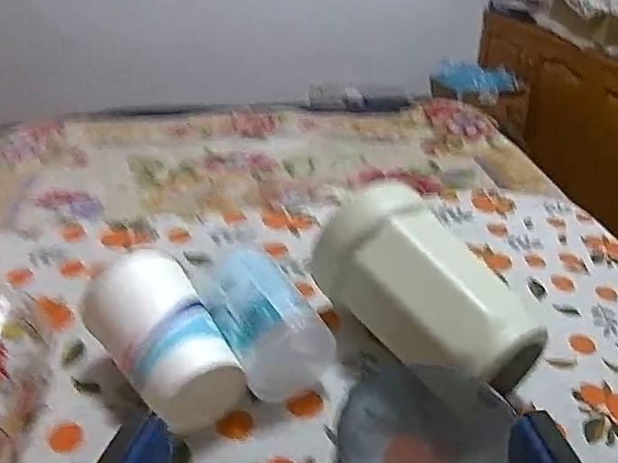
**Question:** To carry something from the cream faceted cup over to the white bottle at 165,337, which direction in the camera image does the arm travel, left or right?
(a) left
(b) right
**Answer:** a

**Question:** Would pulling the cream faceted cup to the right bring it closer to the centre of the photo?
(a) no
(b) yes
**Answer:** a

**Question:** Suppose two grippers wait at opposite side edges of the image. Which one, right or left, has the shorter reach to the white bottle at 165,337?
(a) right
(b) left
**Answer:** b

